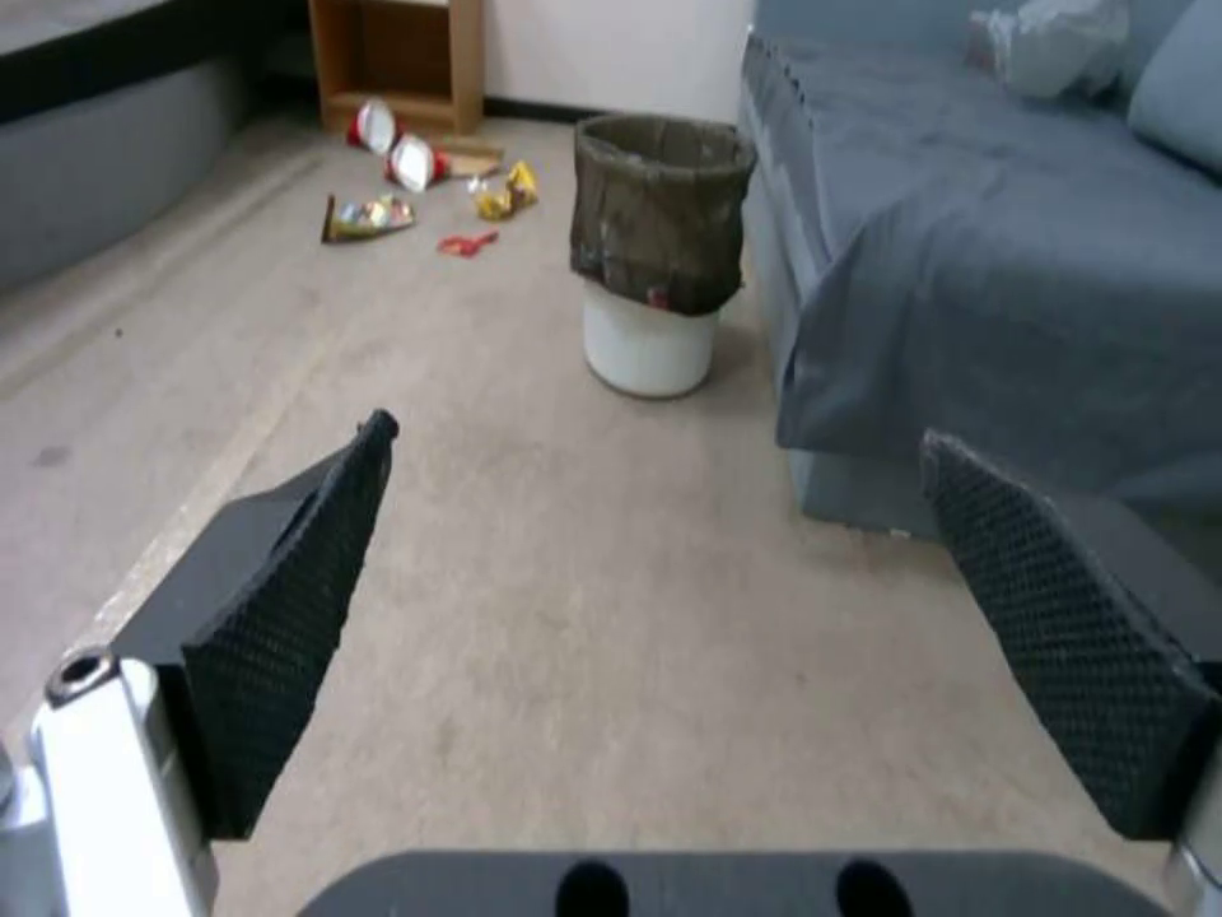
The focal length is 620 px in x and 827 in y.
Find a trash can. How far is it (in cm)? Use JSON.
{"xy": [656, 240], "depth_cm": 79.4}
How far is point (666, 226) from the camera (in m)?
0.785
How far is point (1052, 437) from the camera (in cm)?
61.5
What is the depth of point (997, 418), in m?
0.614
